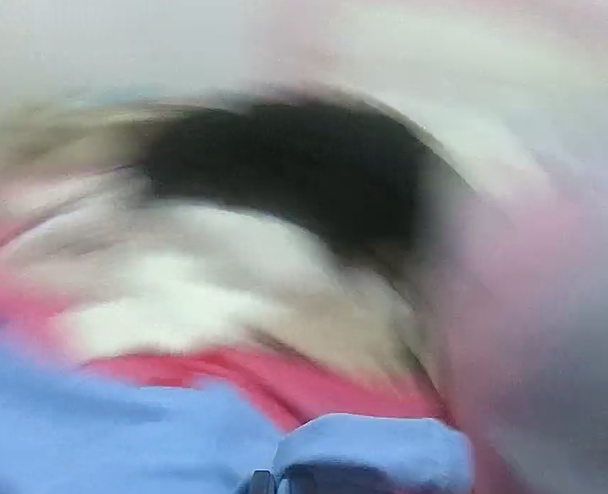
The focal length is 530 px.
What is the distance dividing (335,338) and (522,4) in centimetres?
82.5

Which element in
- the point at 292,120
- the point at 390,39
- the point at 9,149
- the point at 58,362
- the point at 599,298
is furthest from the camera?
the point at 9,149

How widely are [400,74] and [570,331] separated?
0.895 meters

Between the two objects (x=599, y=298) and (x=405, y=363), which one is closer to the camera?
(x=599, y=298)

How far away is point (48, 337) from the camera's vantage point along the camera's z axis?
0.362 m

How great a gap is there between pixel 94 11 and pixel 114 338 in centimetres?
97.0

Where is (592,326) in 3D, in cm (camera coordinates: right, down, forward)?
(9.9, 2.3, 16.2)

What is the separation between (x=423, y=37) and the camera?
0.953 m

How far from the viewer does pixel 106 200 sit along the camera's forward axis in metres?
0.529

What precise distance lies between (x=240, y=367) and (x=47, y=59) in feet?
3.505

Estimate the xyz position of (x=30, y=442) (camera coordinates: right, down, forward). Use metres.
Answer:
(-0.156, 0.105, 0.258)

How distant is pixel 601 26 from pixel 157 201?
2.939ft

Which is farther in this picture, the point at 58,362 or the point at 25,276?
the point at 25,276

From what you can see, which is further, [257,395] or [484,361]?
[257,395]

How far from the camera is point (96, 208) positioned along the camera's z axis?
0.513 meters

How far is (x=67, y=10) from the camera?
1057 mm

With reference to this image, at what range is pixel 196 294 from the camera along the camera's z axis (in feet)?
1.394

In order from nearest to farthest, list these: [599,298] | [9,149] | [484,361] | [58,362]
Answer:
[599,298], [484,361], [58,362], [9,149]

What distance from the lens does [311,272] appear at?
430 mm

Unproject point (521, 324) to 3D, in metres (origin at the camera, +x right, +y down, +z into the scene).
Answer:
(0.089, 0.028, 0.203)

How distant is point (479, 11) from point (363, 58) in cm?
24.8

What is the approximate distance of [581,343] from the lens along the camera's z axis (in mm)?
164

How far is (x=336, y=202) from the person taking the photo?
1.427 feet
